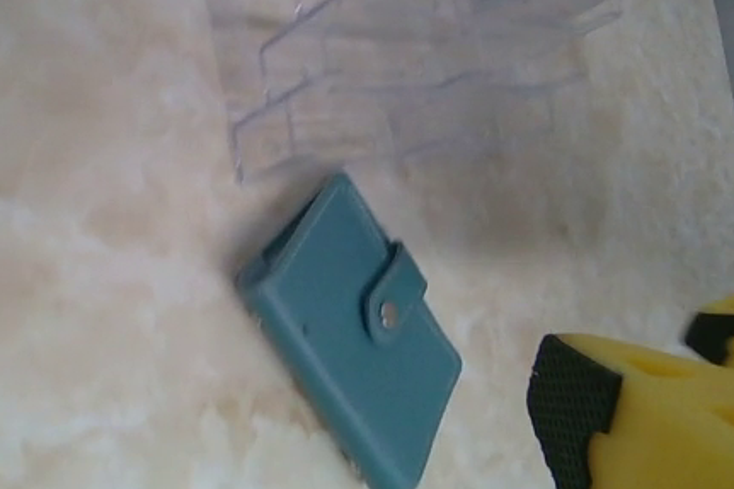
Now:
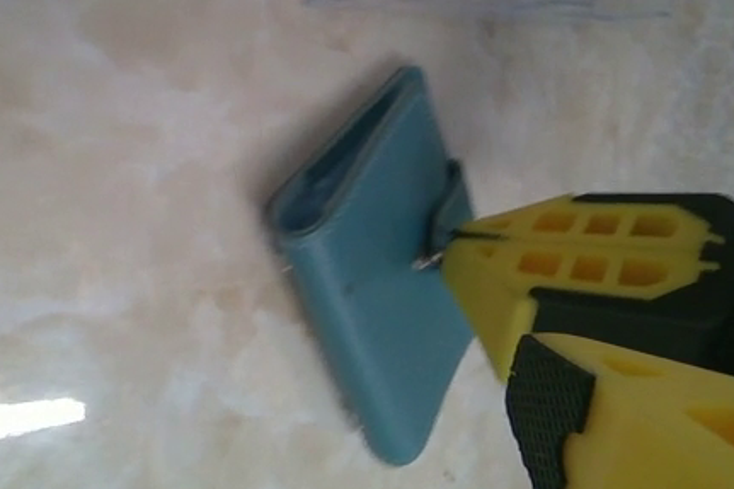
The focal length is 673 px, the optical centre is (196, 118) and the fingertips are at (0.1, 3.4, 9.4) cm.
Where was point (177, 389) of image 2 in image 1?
[200, 487]
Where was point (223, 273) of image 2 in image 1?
[219, 388]
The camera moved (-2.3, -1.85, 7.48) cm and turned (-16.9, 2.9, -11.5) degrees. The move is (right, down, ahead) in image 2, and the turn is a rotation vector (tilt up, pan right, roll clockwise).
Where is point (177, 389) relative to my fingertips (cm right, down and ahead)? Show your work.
Same point in image 1: (200, 487)
Lens distortion: small
Without the rotation = (200, 487) rotated by (16.9, -2.9, 11.5) degrees = (120, 252)
Shift in y = 252 - 389 = -137 px
Pixels from centre = 252 - 118 = 134 px
Depth = (focal length * move down - pixels from centre * move ahead) / shift = (673 * (-1.85) - 134 * 7.48) / (-137) = (-1245.05 - 1002.32) / (-137) = -2247.37 / (-137) = 16.4 cm
Right of the camera = (x - centre x) * depth / focal length = (177 - 196) * 16.4 / 673 = -0.5 cm
Down from the camera = (y - centre y) * depth / focal length = (389 - 118) * 16.4 / 673 = 6.6 cm
From the fingertips = (right, down, depth) - fingertips = (-0.5, 6.6, 16.4) - (0.1, 3.4, 9.4) = (-0.6, 3.2, 7.0) cm
Is that point where the fingertips would close? no
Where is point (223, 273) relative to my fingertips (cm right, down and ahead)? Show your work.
Same point in image 1: (219, 388)
Lens distortion: small
Without the rotation = (219, 388) rotated by (16.9, -2.9, 11.5) degrees = (153, 174)
Shift in y = 174 - 273 = -99 px
Pixels from centre = 174 - 118 = 56 px
Depth = (focal length * move down - pixels from centre * move ahead) / shift = (673 * (-1.85) - 56 * 7.48) / (-99) = (-1245.05 - 418.88) / (-99) = -1663.93 / (-99) = 16.8 cm
Right of the camera = (x - centre x) * depth / focal length = (223 - 196) * 16.8 / 673 = 0.7 cm
Down from the camera = (y - centre y) * depth / focal length = (273 - 118) * 16.8 / 673 = 3.9 cm
From the fingertips = (right, down, depth) - fingertips = (0.7, 3.9, 16.8) - (0.1, 3.4, 9.4) = (0.6, 0.5, 7.4) cm
Is that point where the fingertips would close? no
